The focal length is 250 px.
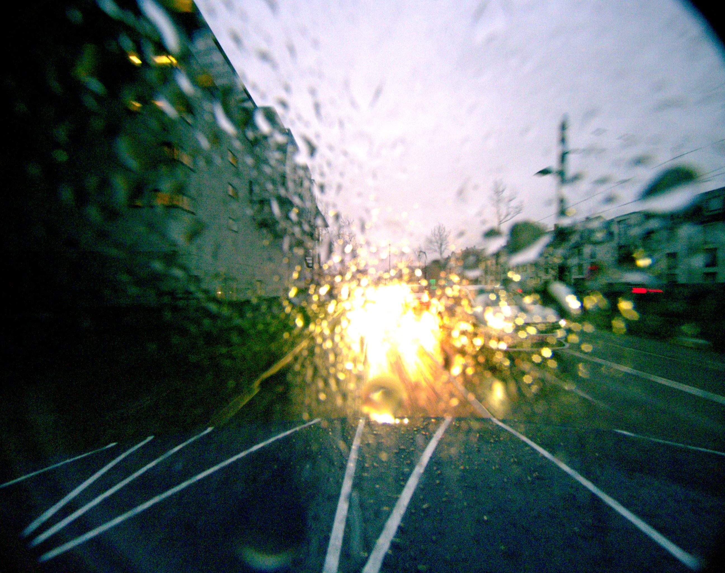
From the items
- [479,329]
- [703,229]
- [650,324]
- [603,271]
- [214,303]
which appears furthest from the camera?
[603,271]

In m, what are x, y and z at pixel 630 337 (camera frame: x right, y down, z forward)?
(7.37, 1.32, 7.04)

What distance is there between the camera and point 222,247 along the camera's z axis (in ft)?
67.6

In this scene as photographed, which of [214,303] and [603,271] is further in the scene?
[603,271]

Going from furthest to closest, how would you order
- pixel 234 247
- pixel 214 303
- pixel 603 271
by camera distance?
pixel 603 271 → pixel 234 247 → pixel 214 303

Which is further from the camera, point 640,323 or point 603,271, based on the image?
point 603,271

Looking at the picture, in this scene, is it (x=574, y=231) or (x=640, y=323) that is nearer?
(x=640, y=323)

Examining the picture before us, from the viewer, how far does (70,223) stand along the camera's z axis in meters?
15.8

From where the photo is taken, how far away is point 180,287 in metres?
16.0

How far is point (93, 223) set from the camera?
620 inches

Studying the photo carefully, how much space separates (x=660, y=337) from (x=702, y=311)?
1181 centimetres

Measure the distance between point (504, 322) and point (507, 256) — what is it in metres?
79.1

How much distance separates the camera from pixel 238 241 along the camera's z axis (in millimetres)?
23235

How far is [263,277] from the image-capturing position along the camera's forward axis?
2882 centimetres

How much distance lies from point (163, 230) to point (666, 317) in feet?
84.8

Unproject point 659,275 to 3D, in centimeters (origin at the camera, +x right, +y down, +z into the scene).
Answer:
(4107, -189, 3537)

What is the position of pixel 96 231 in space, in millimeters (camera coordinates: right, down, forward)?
(-16536, -3549, 15763)

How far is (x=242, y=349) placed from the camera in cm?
585

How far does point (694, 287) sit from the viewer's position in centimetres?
3162

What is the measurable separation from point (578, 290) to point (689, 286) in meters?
10.8

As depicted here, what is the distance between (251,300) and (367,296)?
12.2 m

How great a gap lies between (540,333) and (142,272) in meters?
20.4

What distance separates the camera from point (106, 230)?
15786mm
